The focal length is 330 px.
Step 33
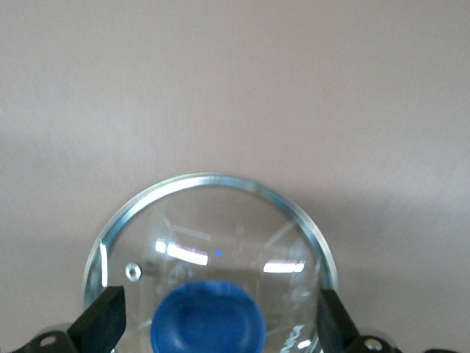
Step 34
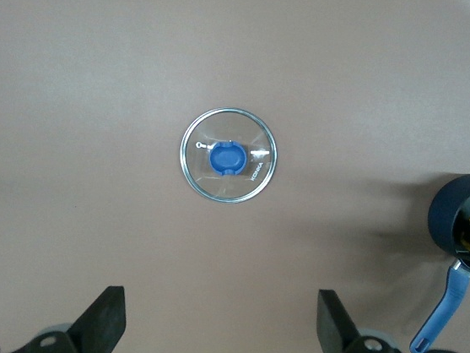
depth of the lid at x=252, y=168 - 0.60 m
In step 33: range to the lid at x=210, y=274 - 0.23 m
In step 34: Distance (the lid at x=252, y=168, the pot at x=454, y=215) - 0.35 m
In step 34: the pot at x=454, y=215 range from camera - 0.52 m
